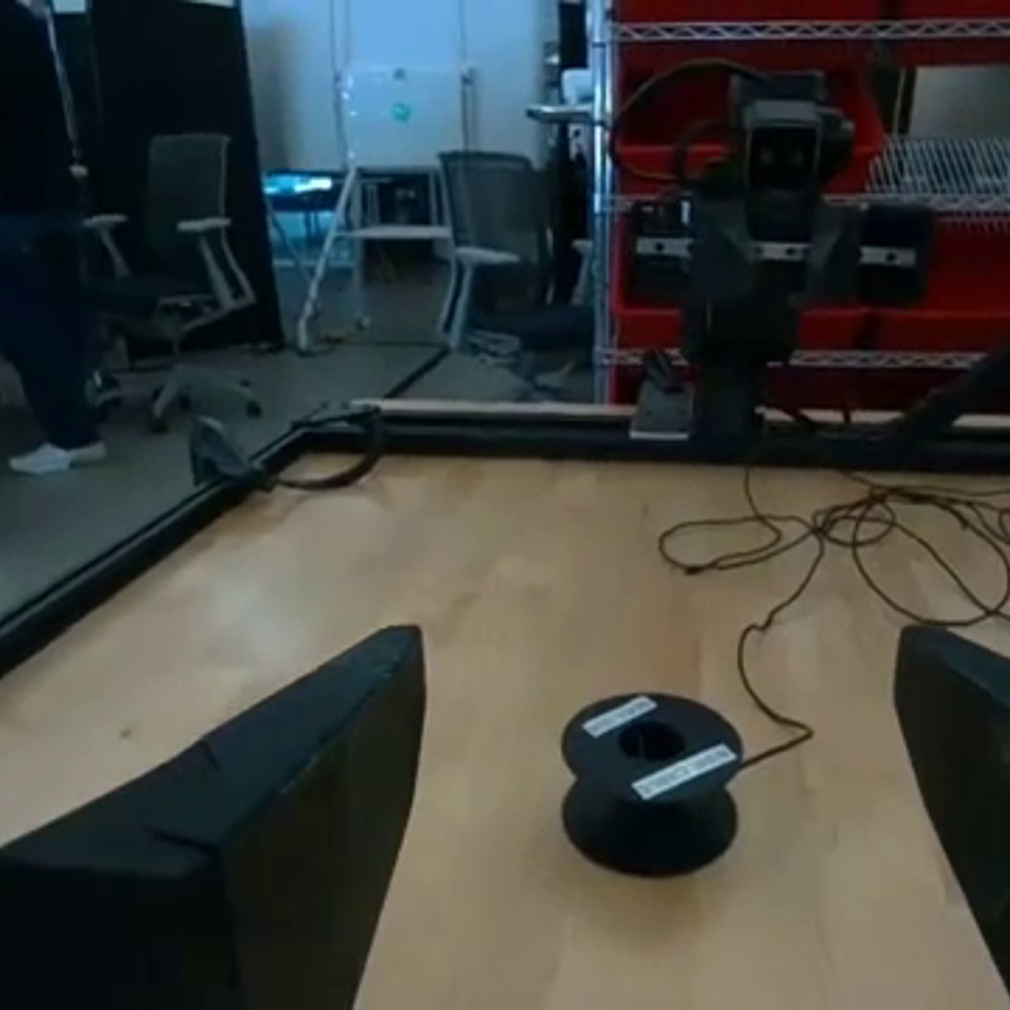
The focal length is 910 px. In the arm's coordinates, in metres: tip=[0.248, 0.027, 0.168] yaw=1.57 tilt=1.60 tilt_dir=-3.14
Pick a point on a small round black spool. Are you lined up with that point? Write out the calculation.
Small round black spool: at (657, 837)
Going straight down, the gripper lands: below the picture
Error right in the picture ≈ 0.013 m
Error up in the picture ≈ 0.180 m
Picture right, in the arm's axes = (cos(yaw), sin(yaw)) = (cos(1.57), sin(1.57)) = (0.001, 1.000)
Picture up, in the arm's axes = (-sin(yaw), cos(yaw)) = (-1.000, 0.001)
Move = error right × picture right + error up × picture up = 0.013 × (0.001, 1.000) + 0.180 × (-1.000, 0.001) = (-0.180, 0.013) m
Target = tip + move = (0.248, 0.027) + (-0.180, 0.013) = (0.068, 0.040) m
Distance to move = √((-0.180)² + 0.013²) = 0.180 m
Lined up (within 0.02 m)? 0.180 ≥ 0.02, so no
